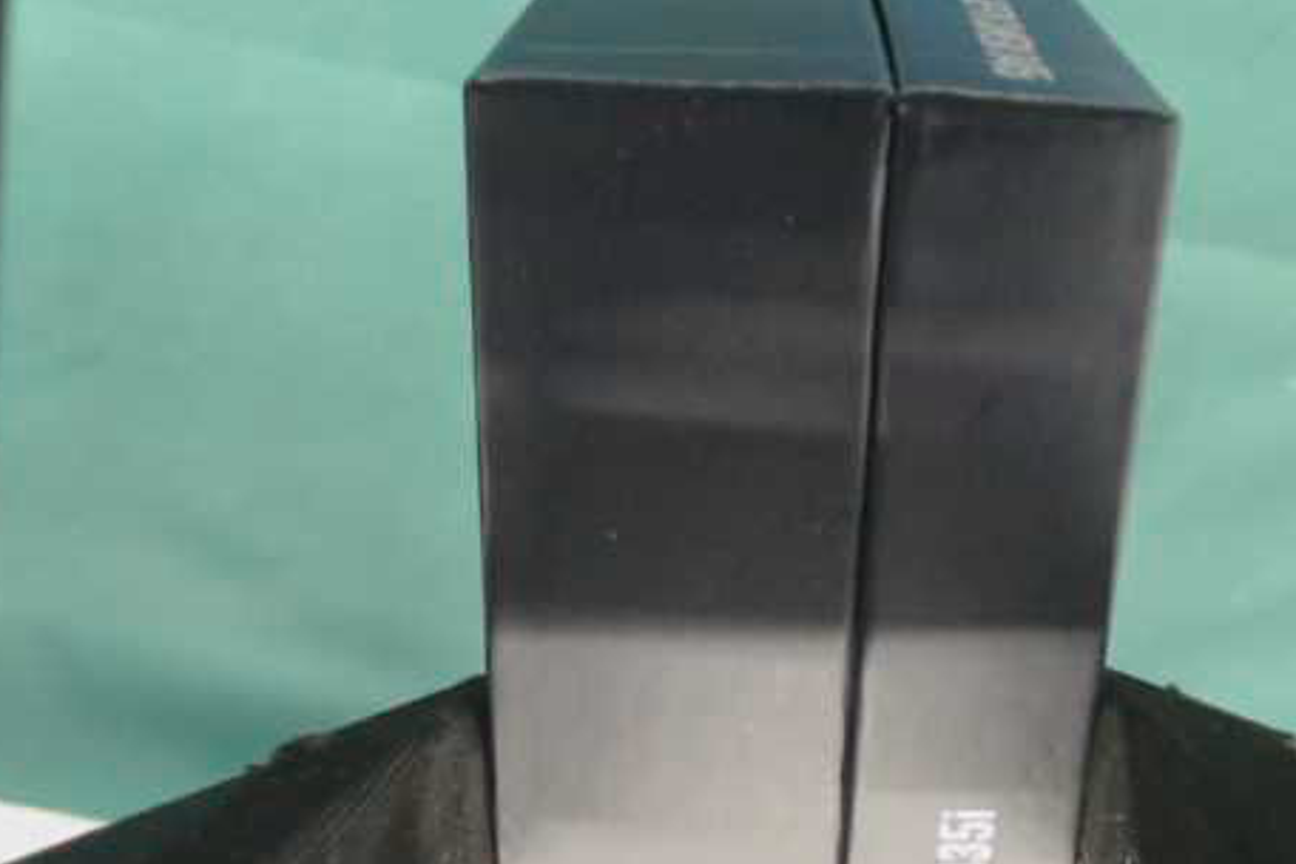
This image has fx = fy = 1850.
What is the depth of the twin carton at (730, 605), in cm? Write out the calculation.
True span ≈ 4.4 cm
Edges: (487, 605), (1109, 605)
Span in the image = 1109 - 487 = 622 px
Distance = focal length × true span / span in the image = 1850 × 4.4 / 622 = 13.1 cm
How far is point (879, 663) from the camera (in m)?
0.134
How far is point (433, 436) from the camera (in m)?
0.495
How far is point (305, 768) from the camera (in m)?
0.123
